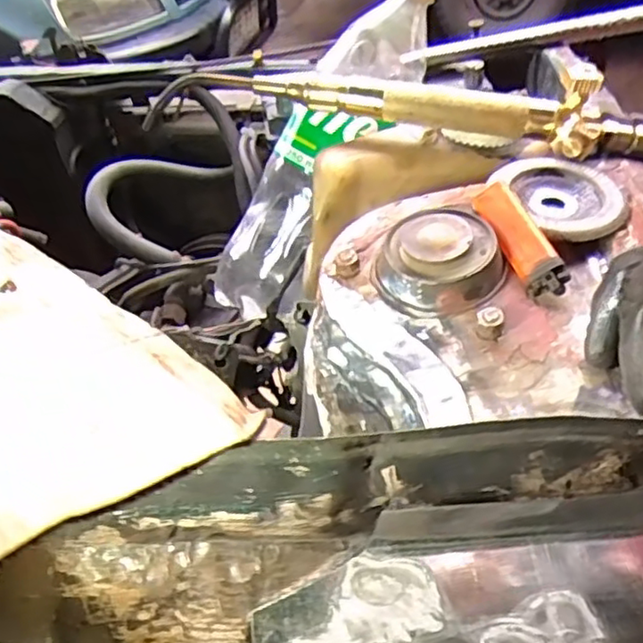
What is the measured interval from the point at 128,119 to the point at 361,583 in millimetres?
794

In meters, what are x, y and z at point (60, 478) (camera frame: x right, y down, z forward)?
(-0.054, 0.033, 0.134)

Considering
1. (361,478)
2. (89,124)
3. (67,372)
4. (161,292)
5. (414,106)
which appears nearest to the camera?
(67,372)

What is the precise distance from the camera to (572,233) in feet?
1.283

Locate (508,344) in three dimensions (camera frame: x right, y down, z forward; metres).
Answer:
(0.101, 0.013, 0.356)

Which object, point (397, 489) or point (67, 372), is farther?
point (397, 489)

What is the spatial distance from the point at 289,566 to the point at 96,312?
15.8 cm

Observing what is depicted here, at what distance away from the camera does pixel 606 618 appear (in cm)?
27.4

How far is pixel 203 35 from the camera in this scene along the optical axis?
230.5 centimetres

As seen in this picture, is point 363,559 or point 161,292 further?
point 161,292

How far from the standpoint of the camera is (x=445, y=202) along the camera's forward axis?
1.453 ft

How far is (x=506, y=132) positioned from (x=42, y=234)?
540 millimetres

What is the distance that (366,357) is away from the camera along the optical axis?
370 millimetres

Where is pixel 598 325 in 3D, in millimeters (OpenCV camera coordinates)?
(141, 2, 338)

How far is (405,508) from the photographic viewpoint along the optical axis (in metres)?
0.287

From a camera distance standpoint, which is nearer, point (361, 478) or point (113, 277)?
point (361, 478)

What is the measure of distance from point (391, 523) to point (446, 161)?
297 mm

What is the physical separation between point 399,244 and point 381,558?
18.2 cm

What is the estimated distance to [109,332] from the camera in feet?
0.604

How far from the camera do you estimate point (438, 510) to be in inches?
11.27

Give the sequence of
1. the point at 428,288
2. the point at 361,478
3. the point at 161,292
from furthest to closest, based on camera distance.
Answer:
1. the point at 161,292
2. the point at 428,288
3. the point at 361,478

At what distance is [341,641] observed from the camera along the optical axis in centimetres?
27.5

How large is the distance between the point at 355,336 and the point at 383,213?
0.107 metres
